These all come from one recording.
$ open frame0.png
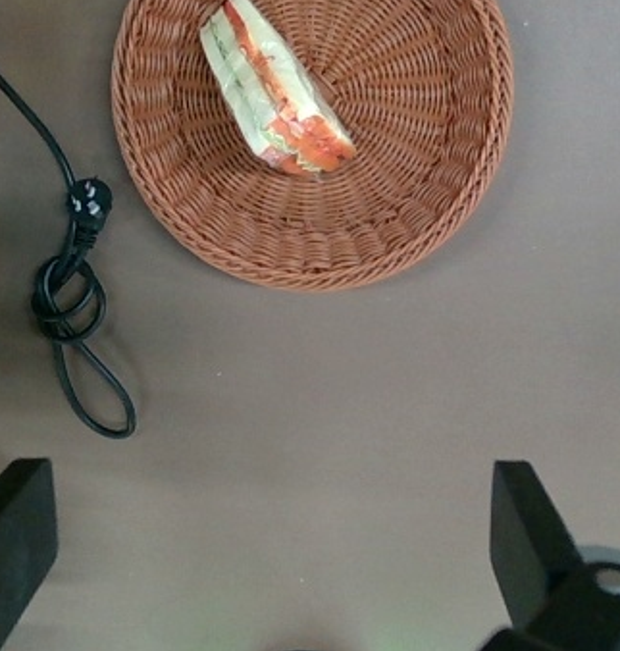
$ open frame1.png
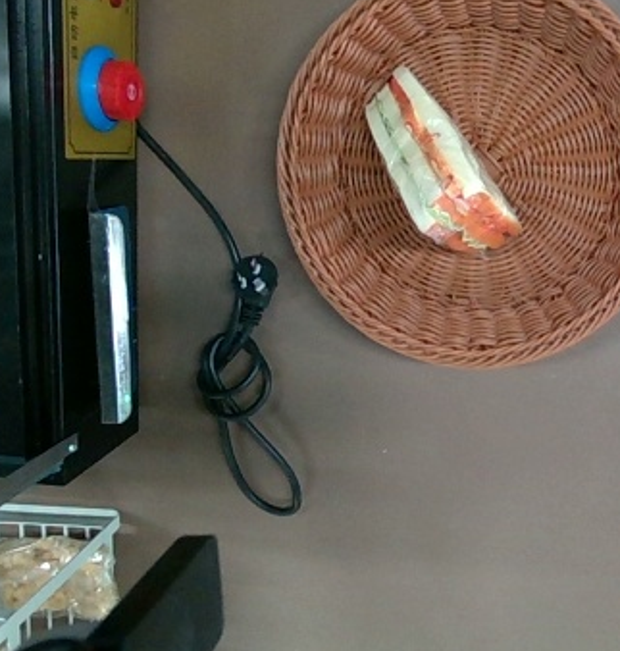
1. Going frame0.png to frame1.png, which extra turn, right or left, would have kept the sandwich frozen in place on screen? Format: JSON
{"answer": "right"}
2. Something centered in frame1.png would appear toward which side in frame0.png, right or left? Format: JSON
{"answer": "left"}
